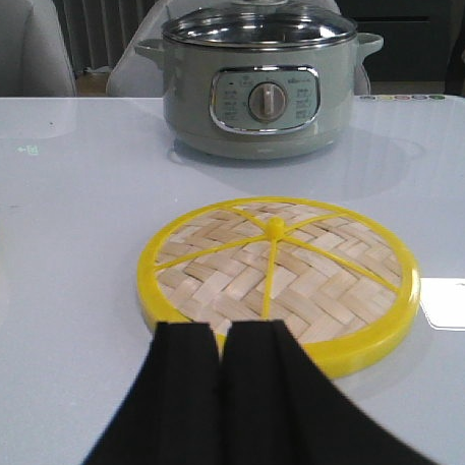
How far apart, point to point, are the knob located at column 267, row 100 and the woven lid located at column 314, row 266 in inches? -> 9.4 in
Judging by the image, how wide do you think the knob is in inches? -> 1.6 in
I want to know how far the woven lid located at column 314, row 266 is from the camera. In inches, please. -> 14.4 in
